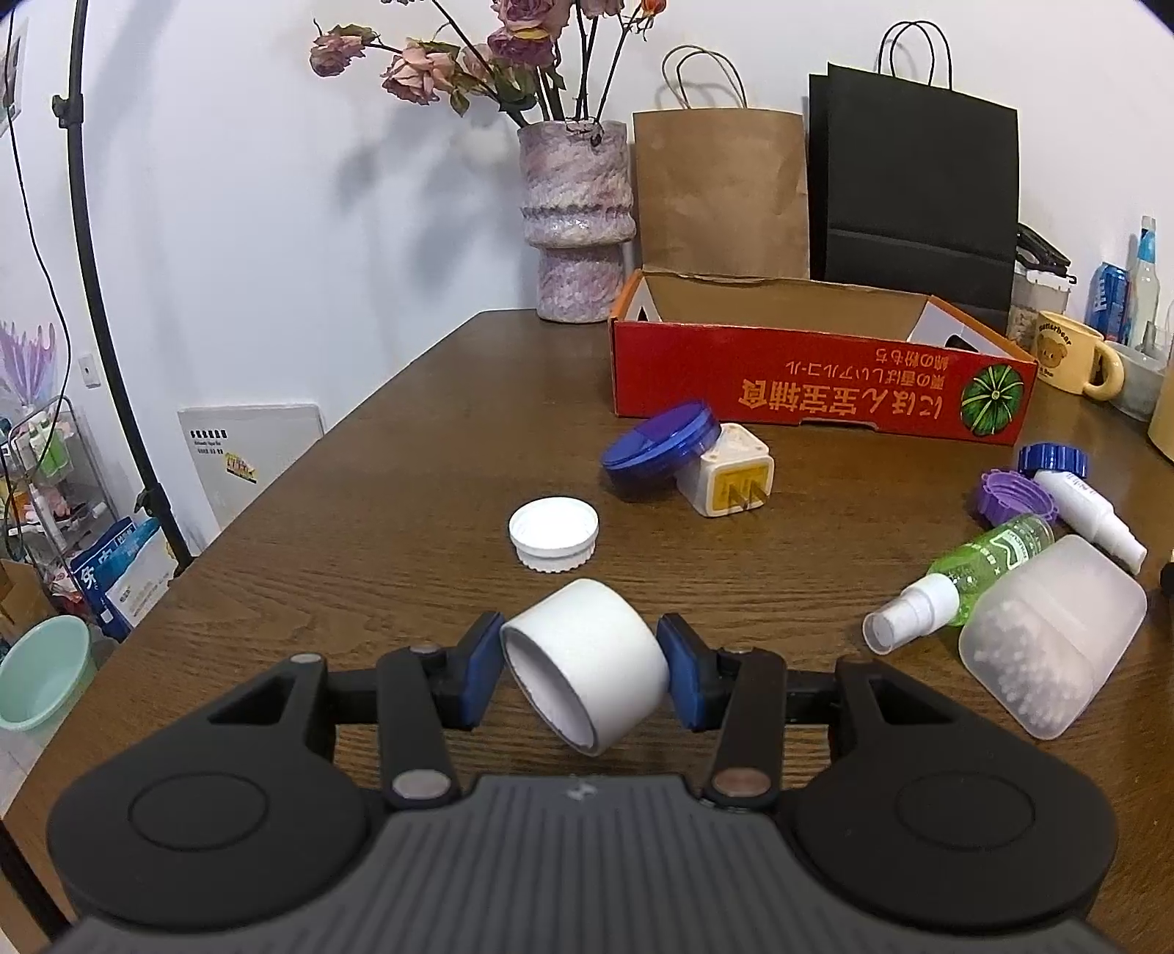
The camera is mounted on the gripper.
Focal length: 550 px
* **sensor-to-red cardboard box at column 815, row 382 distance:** 13 inches
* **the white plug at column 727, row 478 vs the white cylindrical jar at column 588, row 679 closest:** The white cylindrical jar
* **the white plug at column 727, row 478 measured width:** 2 inches
